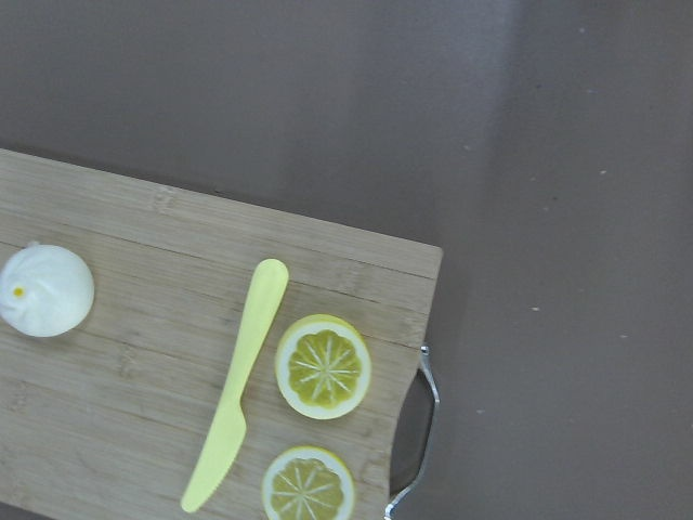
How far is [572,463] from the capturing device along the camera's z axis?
31.5cm

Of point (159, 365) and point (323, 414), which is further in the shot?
point (159, 365)

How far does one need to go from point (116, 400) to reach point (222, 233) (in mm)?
134

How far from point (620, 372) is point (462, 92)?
20.4 cm

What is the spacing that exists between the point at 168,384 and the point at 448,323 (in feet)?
0.62

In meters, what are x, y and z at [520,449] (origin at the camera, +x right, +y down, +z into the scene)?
(0.110, 0.121, 0.319)

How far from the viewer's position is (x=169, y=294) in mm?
333

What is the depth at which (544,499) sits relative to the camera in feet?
1.04

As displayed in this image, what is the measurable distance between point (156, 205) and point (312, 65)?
0.463 ft

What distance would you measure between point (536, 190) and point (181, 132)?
0.24 m

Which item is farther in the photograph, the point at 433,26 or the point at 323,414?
the point at 433,26

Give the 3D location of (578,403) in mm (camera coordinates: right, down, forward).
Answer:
(145, 91, 315)

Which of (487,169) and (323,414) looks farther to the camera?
(487,169)

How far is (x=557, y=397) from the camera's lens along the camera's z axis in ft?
1.04

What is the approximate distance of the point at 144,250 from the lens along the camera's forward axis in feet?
1.10

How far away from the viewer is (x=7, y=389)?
347 millimetres

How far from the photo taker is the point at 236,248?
328mm

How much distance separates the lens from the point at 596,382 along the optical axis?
12.37 inches

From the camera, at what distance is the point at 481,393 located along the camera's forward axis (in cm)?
32.2

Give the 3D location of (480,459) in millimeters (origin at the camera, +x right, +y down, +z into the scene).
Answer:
(85, 129, 321)

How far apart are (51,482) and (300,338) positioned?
0.21 meters
